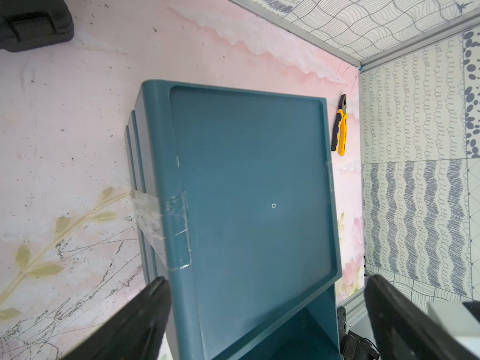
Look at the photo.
- tool tip to the black case at (23, 19) along axis (centimetres): 19
- in-hand camera vertical offset from the tool axis to the black case at (23, 19) (centimetres; count down as positive): -12
- the black case at (23, 19) horizontal side vs hand: left
